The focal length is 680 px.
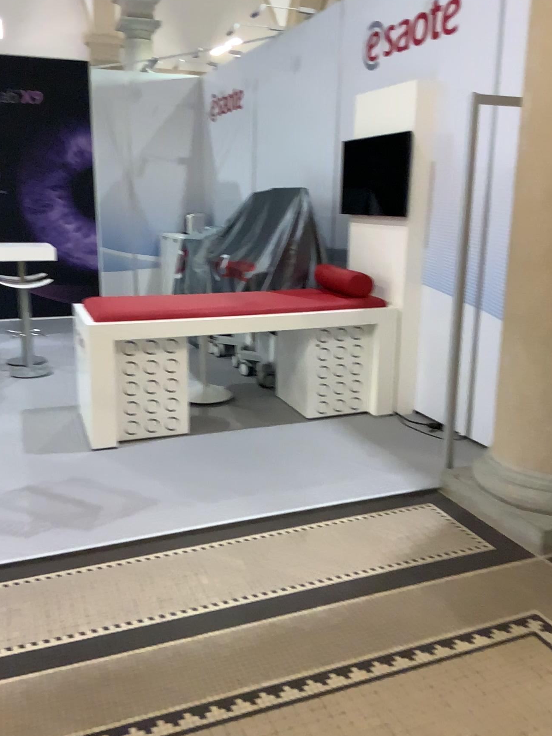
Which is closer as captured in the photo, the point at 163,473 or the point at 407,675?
the point at 407,675

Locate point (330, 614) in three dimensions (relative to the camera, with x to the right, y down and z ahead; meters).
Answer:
(0.20, 0.89, 2.50)

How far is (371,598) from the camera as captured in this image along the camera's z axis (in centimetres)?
261

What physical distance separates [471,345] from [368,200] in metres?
1.51

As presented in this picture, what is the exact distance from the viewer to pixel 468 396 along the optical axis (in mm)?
3483

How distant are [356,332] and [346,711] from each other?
2875 mm

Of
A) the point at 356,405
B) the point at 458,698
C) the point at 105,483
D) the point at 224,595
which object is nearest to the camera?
the point at 458,698

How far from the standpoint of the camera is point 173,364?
425cm

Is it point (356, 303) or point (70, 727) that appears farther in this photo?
point (356, 303)

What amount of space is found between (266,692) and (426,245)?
10.1ft

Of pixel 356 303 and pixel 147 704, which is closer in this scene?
pixel 147 704

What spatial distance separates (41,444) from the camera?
408 centimetres

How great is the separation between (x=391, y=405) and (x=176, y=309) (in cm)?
166

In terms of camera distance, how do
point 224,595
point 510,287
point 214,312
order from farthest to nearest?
1. point 214,312
2. point 510,287
3. point 224,595

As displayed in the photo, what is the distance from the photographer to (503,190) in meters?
3.69

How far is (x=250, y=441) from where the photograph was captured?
4.17 m

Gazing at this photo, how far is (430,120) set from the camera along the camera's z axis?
4.21 m

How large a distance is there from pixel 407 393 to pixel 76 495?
236 cm

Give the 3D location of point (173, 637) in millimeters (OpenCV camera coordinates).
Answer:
(-351, 917, 2348)

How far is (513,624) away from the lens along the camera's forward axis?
243 centimetres

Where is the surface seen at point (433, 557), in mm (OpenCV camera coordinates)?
(658, 791, 2885)

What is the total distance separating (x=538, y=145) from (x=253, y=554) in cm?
208

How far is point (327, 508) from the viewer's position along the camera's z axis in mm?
3323
